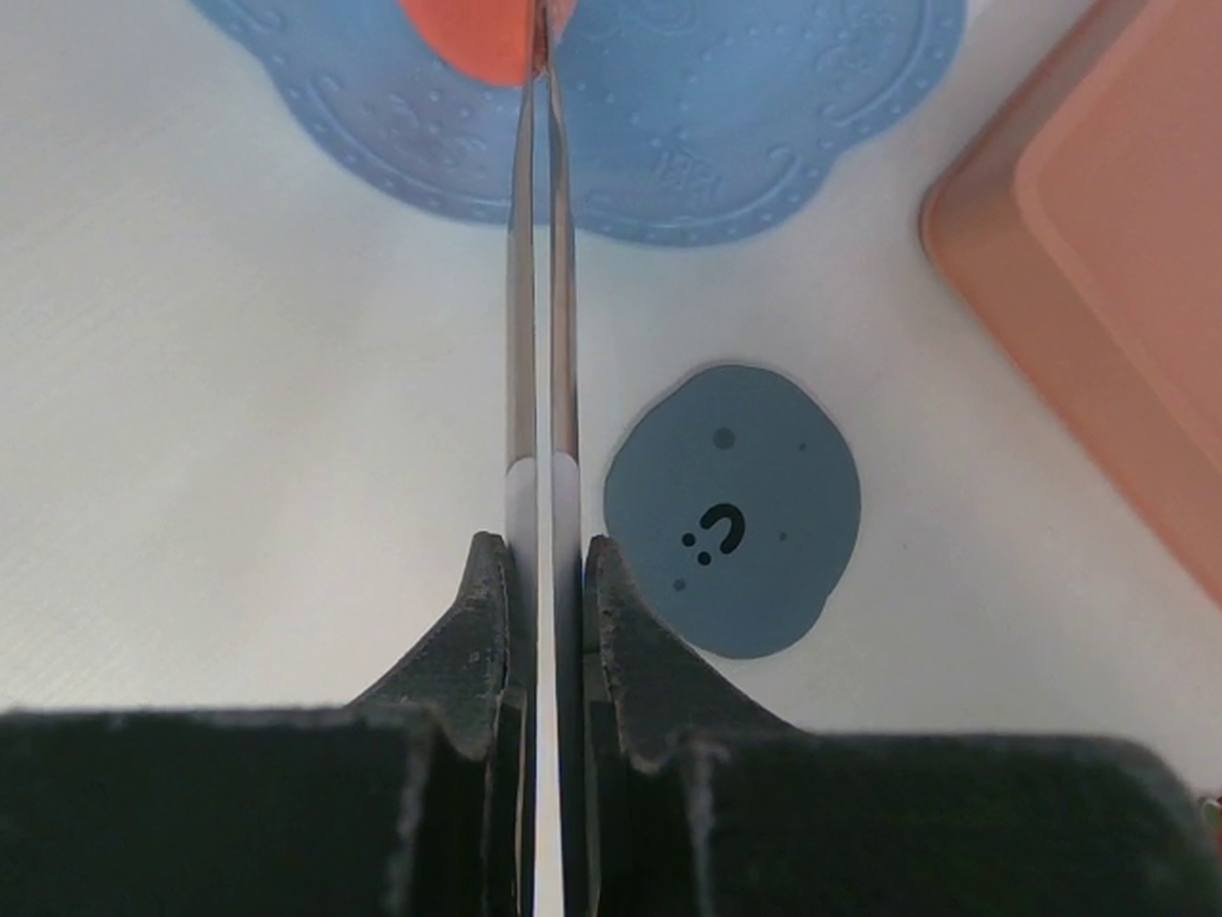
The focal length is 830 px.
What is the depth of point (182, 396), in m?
0.229
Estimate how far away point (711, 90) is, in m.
0.265
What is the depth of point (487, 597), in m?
0.110
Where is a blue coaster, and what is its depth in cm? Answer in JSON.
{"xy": [734, 488], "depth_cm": 25.7}
